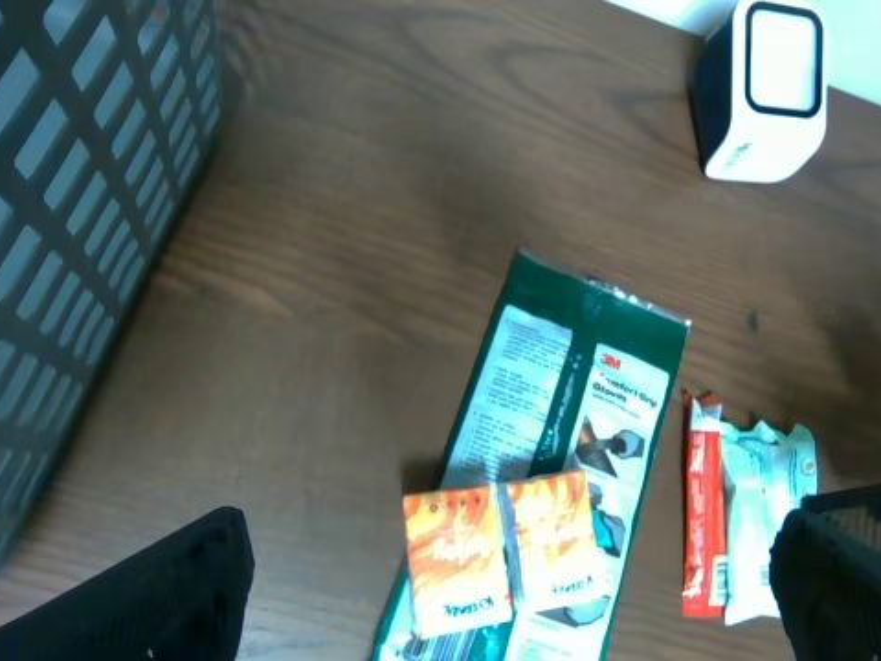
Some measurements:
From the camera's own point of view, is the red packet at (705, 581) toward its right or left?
right

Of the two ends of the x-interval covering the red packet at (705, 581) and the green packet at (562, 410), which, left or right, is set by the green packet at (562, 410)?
left

